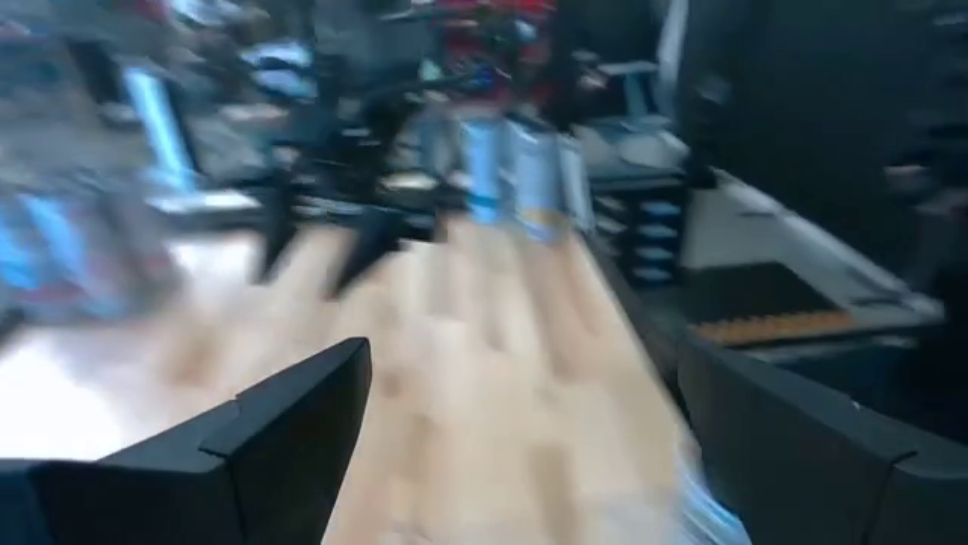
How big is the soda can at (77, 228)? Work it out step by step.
True size ≈ 17.2 cm
Opposite edges: (51, 181), (127, 315)
Size in the image = √((127 − 51)² + (315 − 181)²) = 154 px
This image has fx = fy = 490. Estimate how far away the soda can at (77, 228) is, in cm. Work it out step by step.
Depth = focal length × true size / size in the image = 490 × 17.2 / 154 = 54.7 cm
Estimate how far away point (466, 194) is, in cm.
81.8
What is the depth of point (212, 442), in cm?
6.1
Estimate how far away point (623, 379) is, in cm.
46.5
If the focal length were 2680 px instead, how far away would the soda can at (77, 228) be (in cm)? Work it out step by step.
Depth = focal length × true size / size in the image = 2680 × 17.2 / 154 = 299.3 cm
